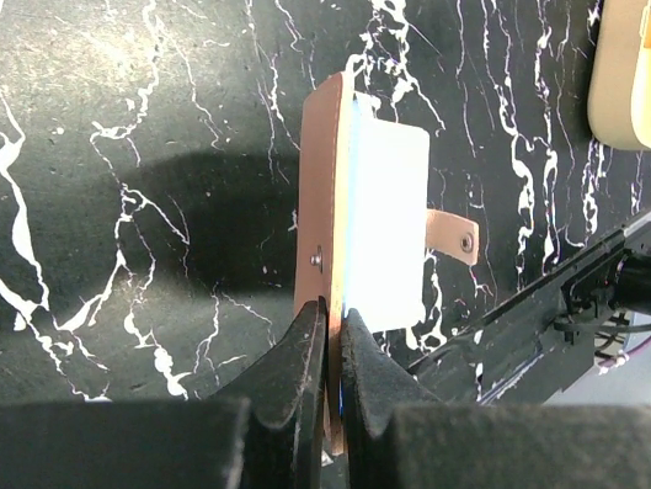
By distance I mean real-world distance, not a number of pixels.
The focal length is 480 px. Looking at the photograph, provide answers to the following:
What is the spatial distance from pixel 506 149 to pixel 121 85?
0.929 ft

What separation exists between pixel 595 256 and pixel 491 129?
8.58 inches

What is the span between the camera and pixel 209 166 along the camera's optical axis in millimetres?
244

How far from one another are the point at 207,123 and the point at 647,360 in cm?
63.4

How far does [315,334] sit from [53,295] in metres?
0.154

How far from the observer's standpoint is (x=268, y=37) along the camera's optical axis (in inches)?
9.94

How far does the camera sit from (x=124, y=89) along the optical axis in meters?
0.217

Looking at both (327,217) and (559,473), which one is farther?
(327,217)

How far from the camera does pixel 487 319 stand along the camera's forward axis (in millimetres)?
398

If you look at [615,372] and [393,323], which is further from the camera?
[615,372]

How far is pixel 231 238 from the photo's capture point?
0.841 ft

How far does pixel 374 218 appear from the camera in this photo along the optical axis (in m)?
0.212

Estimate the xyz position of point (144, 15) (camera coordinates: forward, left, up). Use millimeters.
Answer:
(218, 81, 102)

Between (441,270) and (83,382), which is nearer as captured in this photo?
(83,382)

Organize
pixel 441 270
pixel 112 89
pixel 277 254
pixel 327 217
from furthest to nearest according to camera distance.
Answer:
pixel 441 270, pixel 277 254, pixel 112 89, pixel 327 217

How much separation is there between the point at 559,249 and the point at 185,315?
0.350 meters

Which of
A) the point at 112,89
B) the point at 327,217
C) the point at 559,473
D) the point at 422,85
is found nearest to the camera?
the point at 559,473

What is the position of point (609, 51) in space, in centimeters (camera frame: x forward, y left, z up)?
(41.0, -24.8, 16.8)

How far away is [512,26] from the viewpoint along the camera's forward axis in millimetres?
361

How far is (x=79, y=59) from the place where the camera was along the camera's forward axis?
8.10 inches

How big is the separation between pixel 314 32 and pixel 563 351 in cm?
38.8

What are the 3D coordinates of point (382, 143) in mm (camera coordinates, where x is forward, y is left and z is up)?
(210, -25, 44)

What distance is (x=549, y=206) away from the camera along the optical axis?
0.423 m
